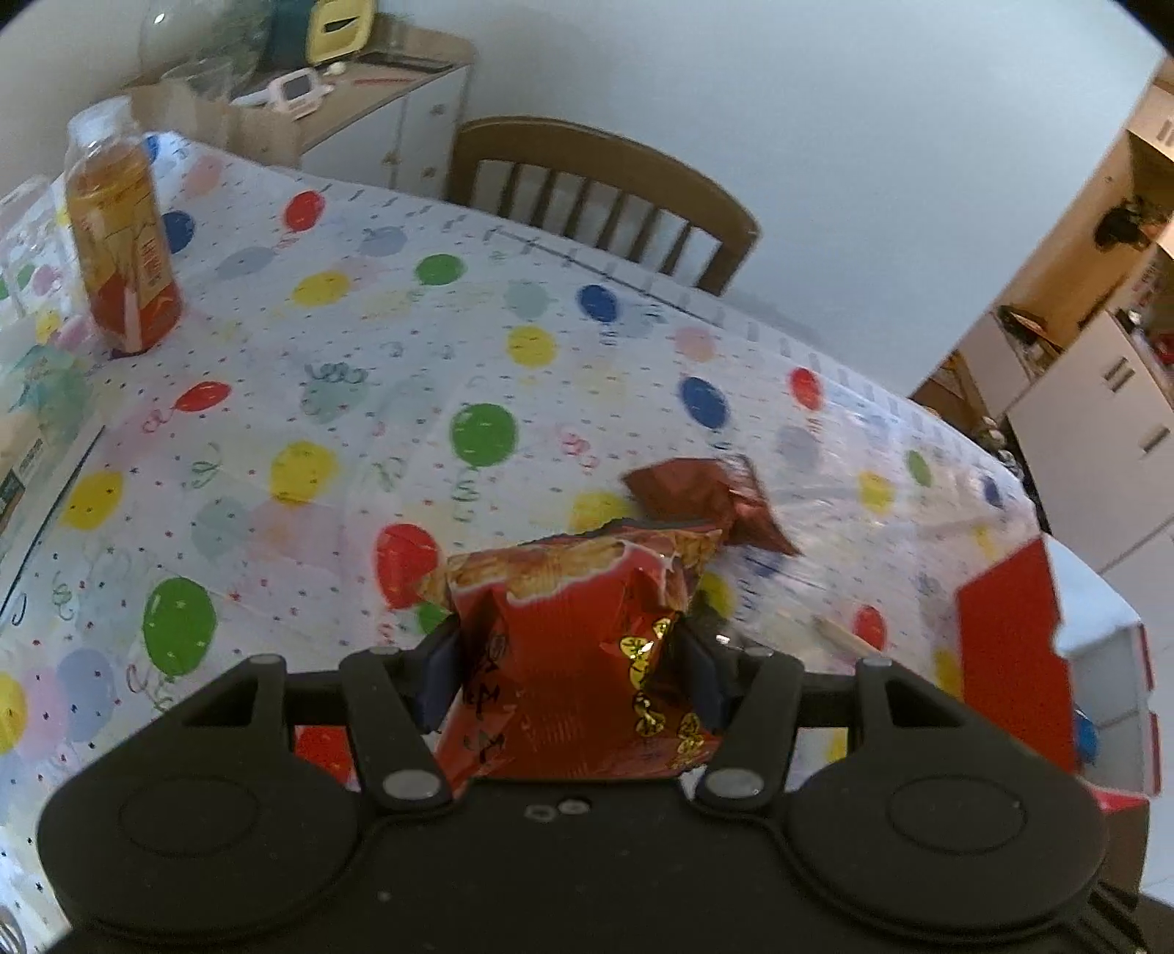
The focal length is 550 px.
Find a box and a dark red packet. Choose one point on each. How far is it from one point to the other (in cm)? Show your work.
Box: pixel (1012, 660), depth ≈ 31.1 cm
Dark red packet: pixel (698, 500), depth ≈ 30.4 cm
Offset across the image ≈ 29.7 cm
Depth offset = 31.1 - 30.4 = 0.7 cm
Total distance = √(offset across the image² + depth offset²) = √(29.7² + 0.7²) = 29.7 cm
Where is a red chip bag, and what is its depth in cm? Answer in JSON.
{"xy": [573, 638], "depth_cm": 12.8}
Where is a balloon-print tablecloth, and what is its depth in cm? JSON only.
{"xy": [330, 410], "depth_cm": 31.8}
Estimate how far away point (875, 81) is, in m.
0.687
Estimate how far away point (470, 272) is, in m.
0.427
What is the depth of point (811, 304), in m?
1.137
